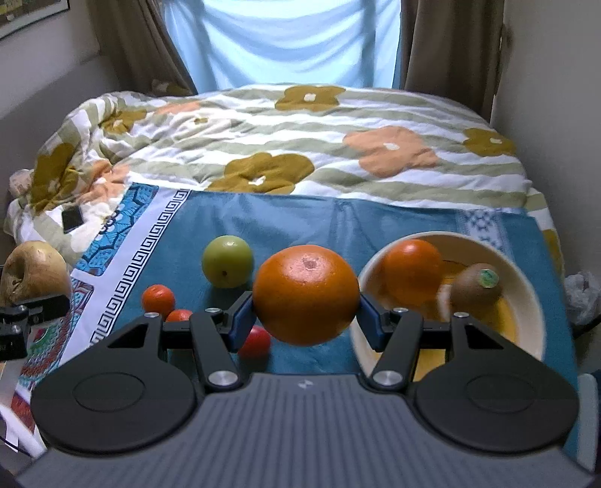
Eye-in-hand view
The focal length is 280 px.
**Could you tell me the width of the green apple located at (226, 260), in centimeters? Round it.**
5 cm

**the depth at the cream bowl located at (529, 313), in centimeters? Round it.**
21 cm

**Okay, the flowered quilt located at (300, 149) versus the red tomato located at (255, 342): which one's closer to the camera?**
the red tomato

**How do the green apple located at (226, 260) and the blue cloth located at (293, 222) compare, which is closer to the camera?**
the green apple

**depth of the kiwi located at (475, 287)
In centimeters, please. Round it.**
22 cm

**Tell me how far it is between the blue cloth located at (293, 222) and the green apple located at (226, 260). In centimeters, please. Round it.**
11 cm

